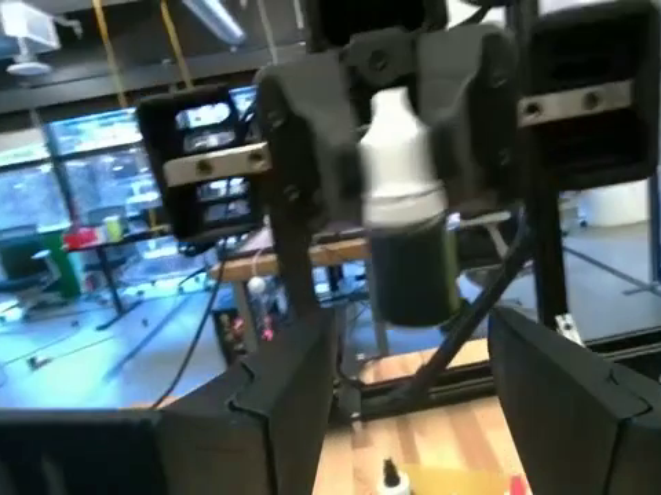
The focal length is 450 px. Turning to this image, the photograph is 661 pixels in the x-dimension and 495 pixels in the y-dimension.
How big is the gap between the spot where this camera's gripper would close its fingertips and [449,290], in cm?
1.3

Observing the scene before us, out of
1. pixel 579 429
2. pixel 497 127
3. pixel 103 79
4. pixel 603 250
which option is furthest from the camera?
pixel 103 79

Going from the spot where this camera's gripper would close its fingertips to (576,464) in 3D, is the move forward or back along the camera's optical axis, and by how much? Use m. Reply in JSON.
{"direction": "back", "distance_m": 0.044}

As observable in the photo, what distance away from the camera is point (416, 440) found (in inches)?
23.39

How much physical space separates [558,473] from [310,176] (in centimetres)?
11.7

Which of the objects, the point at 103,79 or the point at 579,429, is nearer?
the point at 579,429

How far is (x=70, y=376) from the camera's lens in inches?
132.64

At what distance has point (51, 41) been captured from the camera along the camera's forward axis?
441.7cm

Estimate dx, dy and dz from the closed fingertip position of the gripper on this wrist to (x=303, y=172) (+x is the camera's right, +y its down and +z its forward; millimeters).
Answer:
(-30, -46, 51)

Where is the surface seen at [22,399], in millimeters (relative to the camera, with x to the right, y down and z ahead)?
(-2035, 1013, 3143)

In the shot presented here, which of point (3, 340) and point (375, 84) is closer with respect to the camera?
point (375, 84)

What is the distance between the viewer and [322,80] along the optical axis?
0.15 m

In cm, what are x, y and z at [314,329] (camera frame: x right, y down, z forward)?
(-0.3, 1.7, 9.2)

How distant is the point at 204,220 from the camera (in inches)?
7.43

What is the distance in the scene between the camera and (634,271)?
3.07 m

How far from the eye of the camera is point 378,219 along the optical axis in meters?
0.10

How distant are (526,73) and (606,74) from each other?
0.03m

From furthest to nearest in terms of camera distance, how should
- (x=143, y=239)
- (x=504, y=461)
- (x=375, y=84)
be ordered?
(x=143, y=239)
(x=504, y=461)
(x=375, y=84)

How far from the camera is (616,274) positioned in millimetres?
3171

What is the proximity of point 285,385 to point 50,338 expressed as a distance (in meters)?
5.01

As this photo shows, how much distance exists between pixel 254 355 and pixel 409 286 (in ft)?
0.14

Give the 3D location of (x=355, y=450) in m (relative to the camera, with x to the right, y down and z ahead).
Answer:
(0.036, 0.277, 0.603)

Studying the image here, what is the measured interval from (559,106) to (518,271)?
508mm

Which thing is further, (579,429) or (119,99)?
(119,99)

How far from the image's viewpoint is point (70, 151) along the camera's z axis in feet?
16.05

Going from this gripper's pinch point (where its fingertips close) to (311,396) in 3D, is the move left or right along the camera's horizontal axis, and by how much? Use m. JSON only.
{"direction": "left", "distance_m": 0.024}

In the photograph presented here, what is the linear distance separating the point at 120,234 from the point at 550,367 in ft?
15.47
